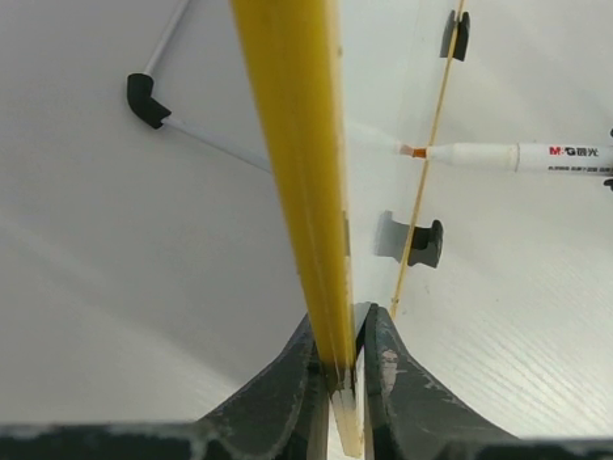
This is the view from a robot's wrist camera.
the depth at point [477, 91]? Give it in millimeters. Approx. 392 millimeters
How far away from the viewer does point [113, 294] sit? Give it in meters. Approx. 0.226 meters
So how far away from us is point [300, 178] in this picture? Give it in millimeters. Approx. 58 millimeters
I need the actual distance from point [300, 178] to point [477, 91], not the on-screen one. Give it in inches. Approx. 14.5 inches
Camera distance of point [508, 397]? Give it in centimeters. Approx. 31.5 centimeters
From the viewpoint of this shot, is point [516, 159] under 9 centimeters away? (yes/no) No
